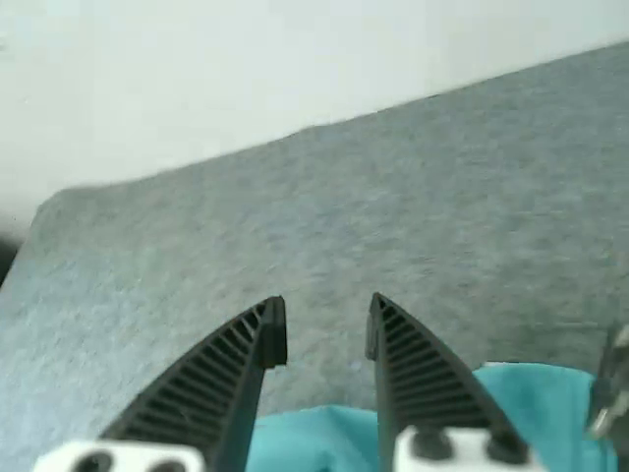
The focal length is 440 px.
What's the camera's distance to the point at [459, 105]? I need it in cm. A rough figure will do.
=> 43 cm
From where this photo was taken, how far away is the point at [237, 18]? I need it in cm. A rough figure will do.
=> 39 cm
How far is the point at [487, 414] from me, looking through this camera? I need it in cm. A rough figure will do.
=> 8 cm
Can you tell how far the point at [139, 294] is from the camera? I need it in cm. A rough figure will do.
=> 43 cm
Checking: how far is the point at [139, 294] from the point at [237, 18]? I need it in cm. A rough figure will do.
=> 27 cm
Assess if the point at [18, 38] is at a larger distance from the camera than the point at [17, 292]. True or false?
=> False
